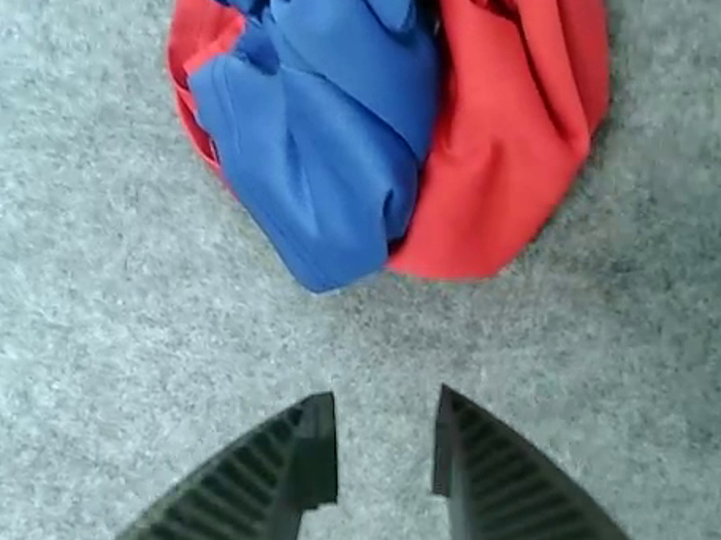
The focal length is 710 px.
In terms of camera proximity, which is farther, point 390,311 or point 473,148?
point 390,311

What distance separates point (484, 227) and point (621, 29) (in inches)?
3.73

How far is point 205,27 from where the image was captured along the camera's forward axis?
10.71 inches

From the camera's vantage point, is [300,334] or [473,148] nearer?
[473,148]

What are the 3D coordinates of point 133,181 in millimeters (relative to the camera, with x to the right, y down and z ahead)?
(-91, -35, 290)

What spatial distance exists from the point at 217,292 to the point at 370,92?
11.6 centimetres

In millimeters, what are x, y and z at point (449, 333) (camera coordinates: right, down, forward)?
(33, 24, 264)

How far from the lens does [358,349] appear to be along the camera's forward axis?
0.884 feet

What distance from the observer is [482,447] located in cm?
11.5

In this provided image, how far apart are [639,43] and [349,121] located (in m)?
0.12

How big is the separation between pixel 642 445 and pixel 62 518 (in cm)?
22.6

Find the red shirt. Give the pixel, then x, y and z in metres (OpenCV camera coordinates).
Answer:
(514, 121), at (0.044, -0.043, 0.206)

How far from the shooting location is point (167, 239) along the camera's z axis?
0.29 m

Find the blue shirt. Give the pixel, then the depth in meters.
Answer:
[333,121], 0.204 meters

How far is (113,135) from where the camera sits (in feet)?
0.96

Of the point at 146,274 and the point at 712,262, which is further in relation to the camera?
the point at 146,274

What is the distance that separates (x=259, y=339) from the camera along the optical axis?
27.7 cm

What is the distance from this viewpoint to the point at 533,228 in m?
0.24

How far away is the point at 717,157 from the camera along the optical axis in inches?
9.86
